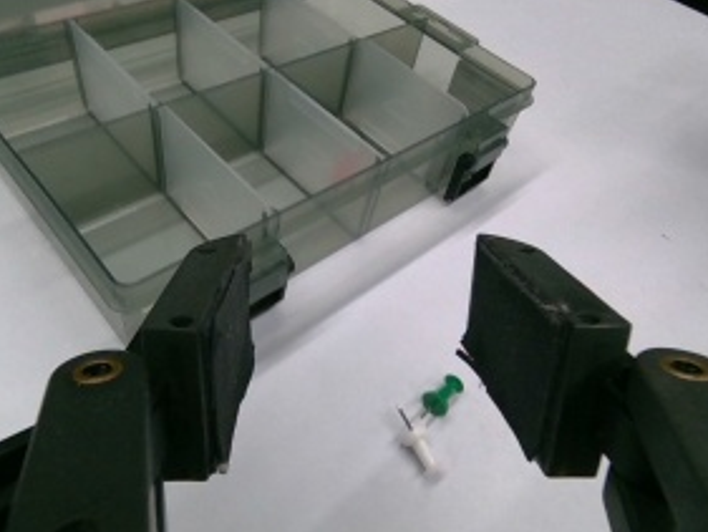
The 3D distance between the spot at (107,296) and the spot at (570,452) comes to 115 millimeters.
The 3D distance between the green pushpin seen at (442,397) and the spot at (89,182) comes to 140 millimeters.
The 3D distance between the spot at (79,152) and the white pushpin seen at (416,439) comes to 142 millimeters.
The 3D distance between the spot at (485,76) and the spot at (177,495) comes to 216 millimeters.
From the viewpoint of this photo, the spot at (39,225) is 193 millimeters away.
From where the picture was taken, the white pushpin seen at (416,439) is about 166 millimeters away.
